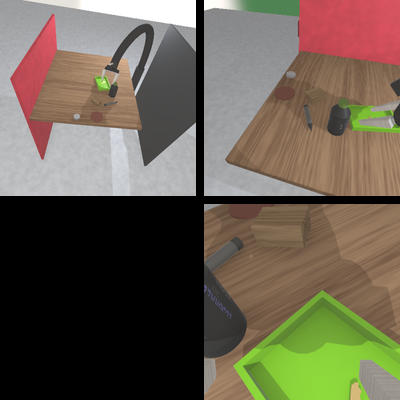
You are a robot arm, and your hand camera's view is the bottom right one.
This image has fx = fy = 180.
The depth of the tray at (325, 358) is 0.162 m.
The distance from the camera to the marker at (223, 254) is 0.252 m.
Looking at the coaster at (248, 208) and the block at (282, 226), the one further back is the coaster.
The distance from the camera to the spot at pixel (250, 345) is 0.183 m.
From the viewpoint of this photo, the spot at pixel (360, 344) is 0.166 m away.
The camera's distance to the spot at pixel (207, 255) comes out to 0.280 m.
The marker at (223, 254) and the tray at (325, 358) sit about 0.199 m from each other.
